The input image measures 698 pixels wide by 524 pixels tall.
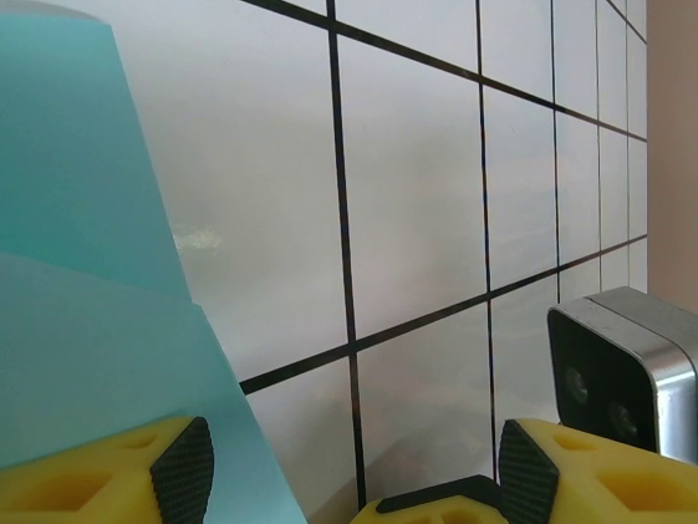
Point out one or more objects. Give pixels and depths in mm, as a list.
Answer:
- paper (52,271): 92 mm

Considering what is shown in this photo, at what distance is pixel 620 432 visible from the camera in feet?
0.391

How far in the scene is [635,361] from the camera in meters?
0.107

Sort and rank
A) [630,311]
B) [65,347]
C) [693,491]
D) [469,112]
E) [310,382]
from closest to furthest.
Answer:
[693,491], [65,347], [630,311], [310,382], [469,112]

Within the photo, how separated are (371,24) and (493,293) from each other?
135 millimetres

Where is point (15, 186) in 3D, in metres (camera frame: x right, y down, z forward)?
(-0.060, -0.014, 0.087)

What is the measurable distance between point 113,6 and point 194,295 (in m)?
0.063

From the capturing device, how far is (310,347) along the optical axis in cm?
14.4

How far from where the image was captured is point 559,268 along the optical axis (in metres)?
0.310

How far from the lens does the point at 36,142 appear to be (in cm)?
9.0

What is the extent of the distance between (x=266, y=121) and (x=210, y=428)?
7.9cm

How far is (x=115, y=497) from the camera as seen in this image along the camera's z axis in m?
0.063

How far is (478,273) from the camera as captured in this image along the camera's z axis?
0.224m

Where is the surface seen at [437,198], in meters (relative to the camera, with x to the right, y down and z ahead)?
(0.035, -0.025, 0.197)

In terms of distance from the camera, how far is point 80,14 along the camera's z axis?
0.312ft

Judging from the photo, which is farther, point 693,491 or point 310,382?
point 310,382

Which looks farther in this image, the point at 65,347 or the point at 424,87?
the point at 424,87

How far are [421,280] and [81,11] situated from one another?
135 millimetres
